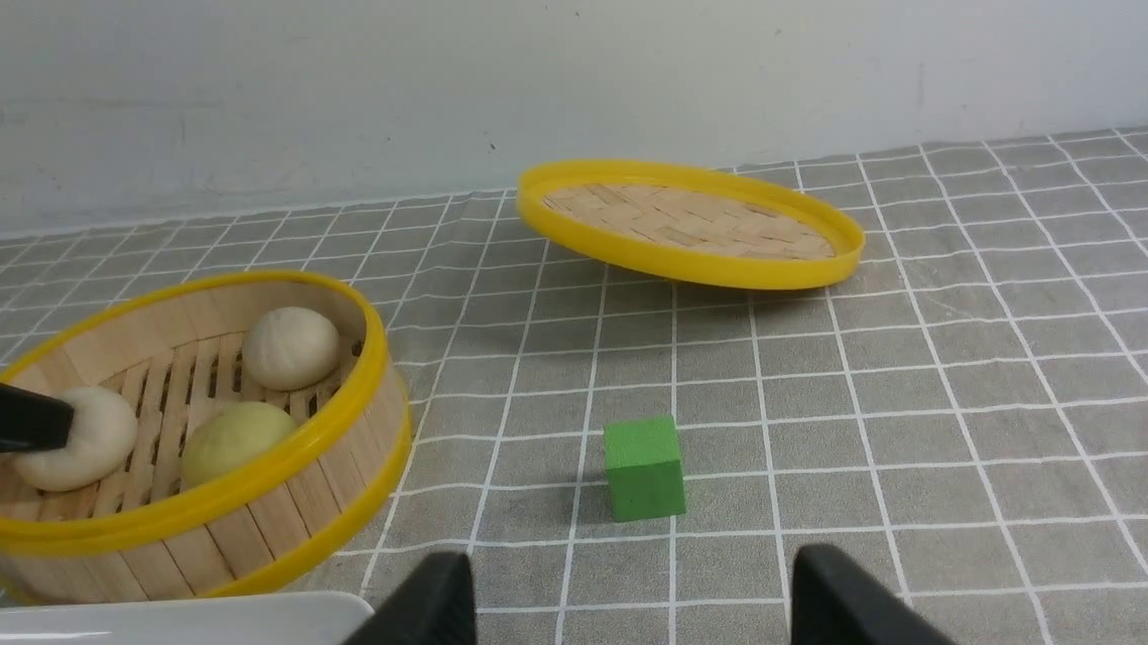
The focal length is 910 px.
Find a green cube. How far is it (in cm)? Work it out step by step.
Position in the image: (644, 470)
Edges: (638, 421), (650, 518)
Size in pixels = √((650 - 638)² + (518 - 421)²) = 98 px
Real size ≈ 4.6 cm
Distance from the camera = focal length × real size / size in pixels = 910 × 4.6 / 98 = 42.7 cm
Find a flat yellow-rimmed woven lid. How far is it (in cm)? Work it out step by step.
Position in the image: (689, 221)
Edges: (519, 199), (859, 249)
Size in pixels = √((859 - 519)² + (249 - 199)²) = 344 px
Real size ≈ 22.0 cm
Distance from the camera = focal length × real size / size in pixels = 910 × 22.0 / 344 = 58.2 cm
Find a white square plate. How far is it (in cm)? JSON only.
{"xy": [130, 644], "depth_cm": 39.7}
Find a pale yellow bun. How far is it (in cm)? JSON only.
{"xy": [232, 443], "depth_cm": 42.2}
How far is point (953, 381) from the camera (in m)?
0.479
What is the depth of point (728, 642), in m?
0.368
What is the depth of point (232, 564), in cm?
41.1
